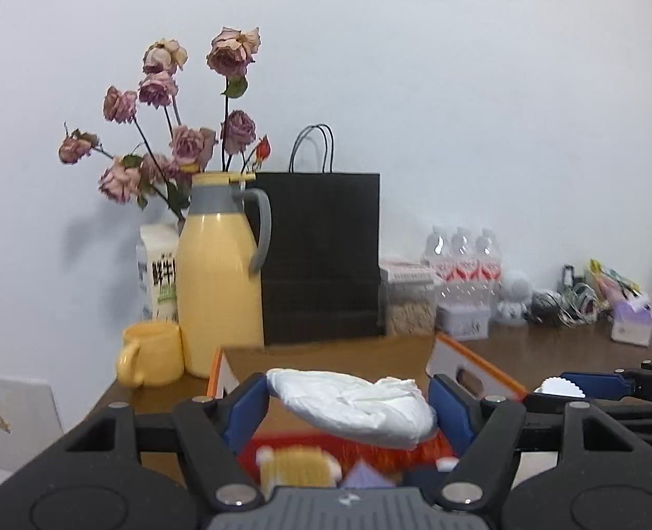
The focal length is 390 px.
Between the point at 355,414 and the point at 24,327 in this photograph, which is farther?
the point at 24,327

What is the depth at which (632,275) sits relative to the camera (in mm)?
949

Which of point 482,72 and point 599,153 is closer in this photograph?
point 482,72

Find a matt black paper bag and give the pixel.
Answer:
[322,256]

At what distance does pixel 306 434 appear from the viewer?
0.302 meters

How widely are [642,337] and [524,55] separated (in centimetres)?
76.0

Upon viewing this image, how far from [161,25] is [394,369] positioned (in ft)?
2.866

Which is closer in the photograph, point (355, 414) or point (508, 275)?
point (355, 414)

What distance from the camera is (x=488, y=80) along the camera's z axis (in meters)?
0.815

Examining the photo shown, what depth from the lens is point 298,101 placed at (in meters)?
0.776

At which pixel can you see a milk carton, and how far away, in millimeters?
[159, 271], 615 millimeters

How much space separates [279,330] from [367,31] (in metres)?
0.685

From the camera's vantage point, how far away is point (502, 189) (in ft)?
2.813

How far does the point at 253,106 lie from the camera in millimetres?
767

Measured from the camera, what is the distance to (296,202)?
70.6 centimetres

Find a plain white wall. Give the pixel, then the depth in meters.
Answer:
(456, 95), 0.812 meters

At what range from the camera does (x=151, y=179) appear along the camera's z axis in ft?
2.175

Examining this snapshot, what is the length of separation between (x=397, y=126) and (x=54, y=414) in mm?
1123

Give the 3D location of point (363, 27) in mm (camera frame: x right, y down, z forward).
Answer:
(77, -546, 765)

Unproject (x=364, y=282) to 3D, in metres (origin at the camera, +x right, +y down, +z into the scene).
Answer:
(0.072, 0.033, 0.725)

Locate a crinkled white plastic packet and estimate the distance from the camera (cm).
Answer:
(353, 406), 12.8 cm

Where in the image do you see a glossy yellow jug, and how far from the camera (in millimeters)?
(218, 281), 551 millimeters

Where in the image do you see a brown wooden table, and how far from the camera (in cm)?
(533, 354), 64.1 cm
